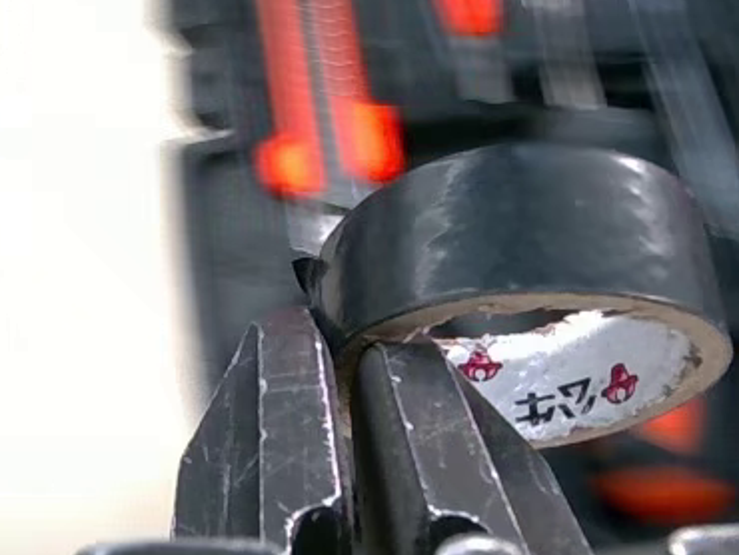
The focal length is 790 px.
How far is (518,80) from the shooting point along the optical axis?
7.58 inches

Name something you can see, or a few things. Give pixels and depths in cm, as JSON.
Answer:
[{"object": "dark tape roll", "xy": [510, 270], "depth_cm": 8.2}]

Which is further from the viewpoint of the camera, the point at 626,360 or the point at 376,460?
the point at 626,360

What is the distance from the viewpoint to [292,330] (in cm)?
8.6

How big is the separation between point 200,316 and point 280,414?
118 mm

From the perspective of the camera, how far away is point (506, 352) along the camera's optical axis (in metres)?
0.115

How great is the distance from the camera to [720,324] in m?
0.091

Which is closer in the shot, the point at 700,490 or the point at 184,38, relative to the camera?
the point at 700,490

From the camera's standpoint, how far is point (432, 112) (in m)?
0.191

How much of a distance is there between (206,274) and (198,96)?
0.051 metres

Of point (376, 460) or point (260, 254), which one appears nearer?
point (376, 460)

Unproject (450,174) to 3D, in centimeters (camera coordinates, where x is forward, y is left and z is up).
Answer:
(8.9, -0.9, 1.1)

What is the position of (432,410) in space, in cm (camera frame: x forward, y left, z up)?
(7.3, -0.6, -1.2)

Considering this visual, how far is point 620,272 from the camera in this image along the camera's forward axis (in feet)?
0.276

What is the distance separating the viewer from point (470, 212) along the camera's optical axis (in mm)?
86

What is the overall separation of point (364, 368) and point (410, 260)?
0.013 m

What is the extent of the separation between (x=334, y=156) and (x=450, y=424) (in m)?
0.127

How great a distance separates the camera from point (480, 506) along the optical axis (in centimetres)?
6.1
